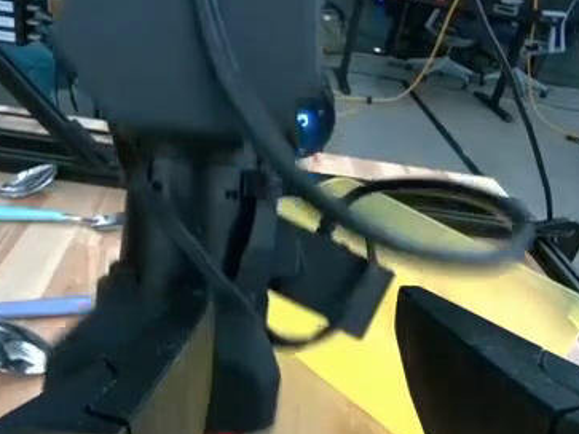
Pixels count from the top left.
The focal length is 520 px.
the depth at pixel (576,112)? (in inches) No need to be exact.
188 in
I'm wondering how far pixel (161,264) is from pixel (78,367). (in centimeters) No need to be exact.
3 cm
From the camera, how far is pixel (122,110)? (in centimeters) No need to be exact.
12 cm
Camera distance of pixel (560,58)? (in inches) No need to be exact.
193 in
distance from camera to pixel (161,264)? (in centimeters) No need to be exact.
14 cm
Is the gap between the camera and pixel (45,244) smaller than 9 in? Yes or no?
no
